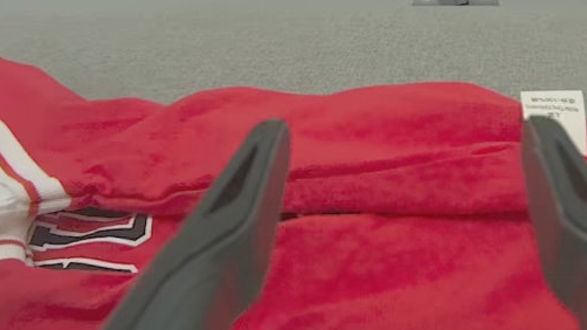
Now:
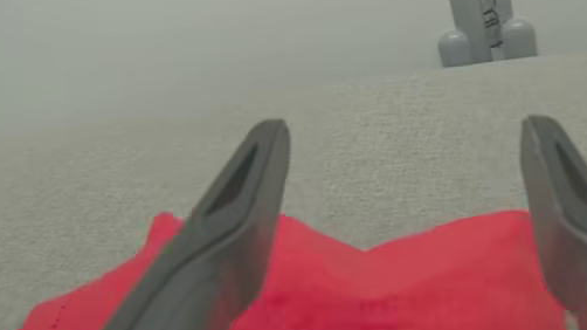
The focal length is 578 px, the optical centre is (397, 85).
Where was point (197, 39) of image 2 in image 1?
out of view
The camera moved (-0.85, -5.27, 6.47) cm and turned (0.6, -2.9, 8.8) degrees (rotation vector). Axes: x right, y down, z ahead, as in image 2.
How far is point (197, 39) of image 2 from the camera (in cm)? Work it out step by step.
Same point in image 1: out of view, so can't triangulate
Depth: about 77.6 cm
